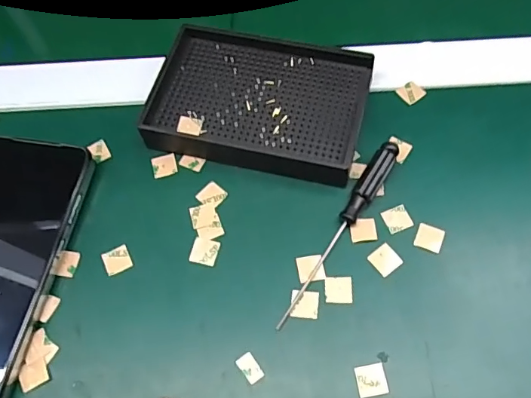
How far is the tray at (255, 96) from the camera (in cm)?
32.1
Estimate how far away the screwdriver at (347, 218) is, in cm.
28.3
